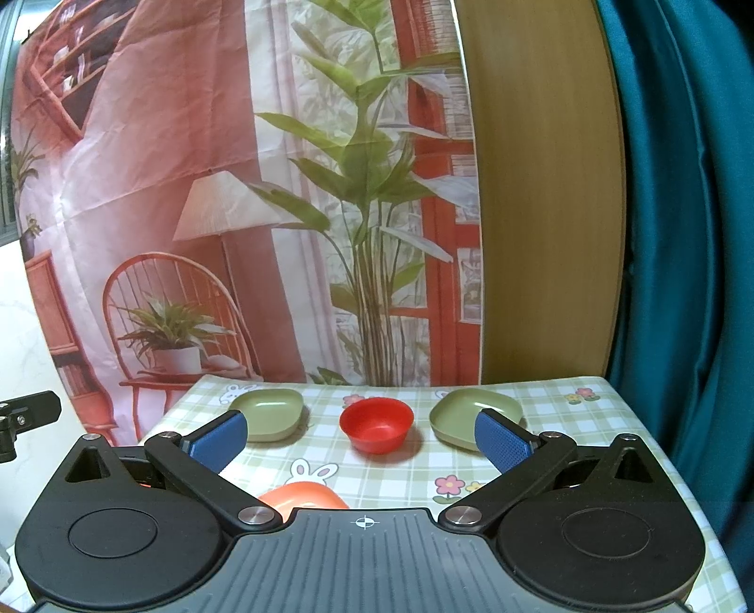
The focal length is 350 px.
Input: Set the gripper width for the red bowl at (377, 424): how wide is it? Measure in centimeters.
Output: 11.3 cm
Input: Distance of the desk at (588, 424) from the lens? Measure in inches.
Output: 19.9 in
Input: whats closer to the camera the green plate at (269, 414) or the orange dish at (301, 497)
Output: the orange dish
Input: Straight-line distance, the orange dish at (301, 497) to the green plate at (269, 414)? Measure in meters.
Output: 0.252 m
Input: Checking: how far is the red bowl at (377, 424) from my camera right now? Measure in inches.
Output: 22.9 in
